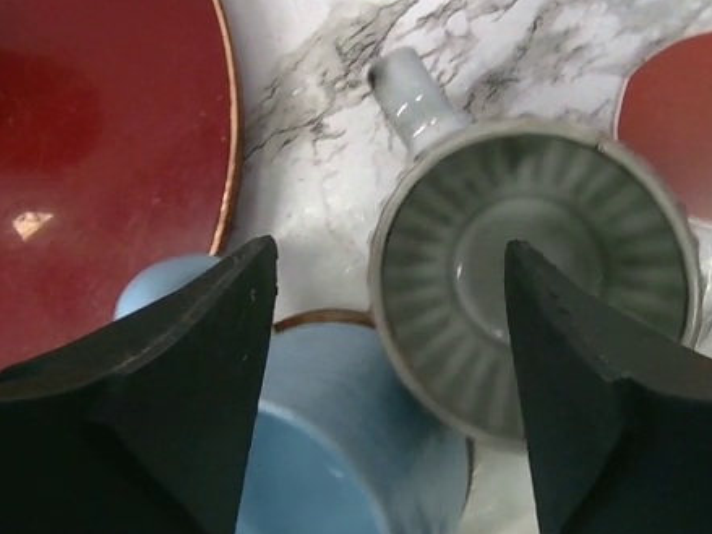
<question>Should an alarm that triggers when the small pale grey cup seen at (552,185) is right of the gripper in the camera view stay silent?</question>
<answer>no</answer>
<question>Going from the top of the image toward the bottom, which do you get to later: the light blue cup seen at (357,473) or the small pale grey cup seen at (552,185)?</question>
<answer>the light blue cup</answer>
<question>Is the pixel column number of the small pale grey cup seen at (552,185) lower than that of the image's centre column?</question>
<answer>no</answer>
